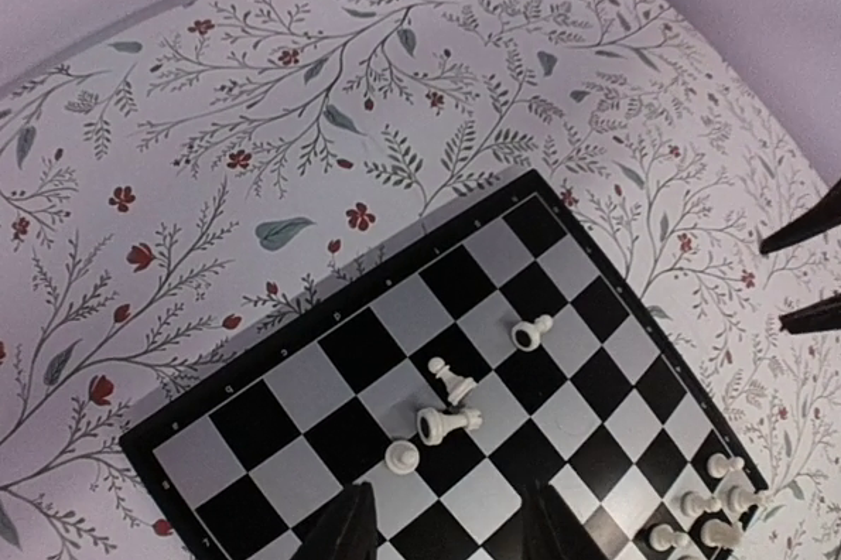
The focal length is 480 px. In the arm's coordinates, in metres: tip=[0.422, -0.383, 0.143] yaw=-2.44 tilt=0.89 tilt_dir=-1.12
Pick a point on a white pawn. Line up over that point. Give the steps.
White pawn: at (434, 423)
Going straight down, the gripper lands at: (373, 477)
Gap right in the picture ≈ 0.024 m
Gap up in the picture ≈ 0.025 m
Picture right, in the arm's axes = (cos(yaw), sin(yaw)) = (cos(-2.44), sin(-2.44)) = (-0.764, -0.645)
Picture up, in the arm's axes = (-sin(yaw), cos(yaw)) = (0.645, -0.764)
Move = gap right × picture right + gap up × picture up = 0.024 × (-0.764, -0.645) + 0.025 × (0.645, -0.764) = (-0.002, -0.035) m
New position = tip + move = (0.422, -0.383) + (-0.002, -0.035) = (0.420, -0.418) m
Length of the move = √((-0.002)² + (-0.035)²) = 0.035 m
Lined up before the move (within 0.02 m)? 0.035 ≥ 0.02, so no
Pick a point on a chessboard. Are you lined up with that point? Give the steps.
Chessboard: at (601, 415)
Going straight down, the gripper lands at: (373, 477)
Gap right in the picture ≈ 0.123 m
Gap up in the picture ≈ 0.030 m
Picture right, in the arm's axes = (cos(yaw), sin(yaw)) = (cos(-2.44), sin(-2.44)) = (-0.764, -0.645)
Picture up, in the arm's axes = (-sin(yaw), cos(yaw)) = (0.645, -0.764)
Move = gap right × picture right + gap up × picture up = 0.123 × (-0.764, -0.645) + 0.030 × (0.645, -0.764) = (-0.075, -0.102) m
New position = tip + move = (0.422, -0.383) + (-0.075, -0.102) = (0.347, -0.485) m
Length of the move = √((-0.075)² + (-0.102)²) = 0.127 m
Lined up (within 0.02 m)? 0.127 ≥ 0.02, so no
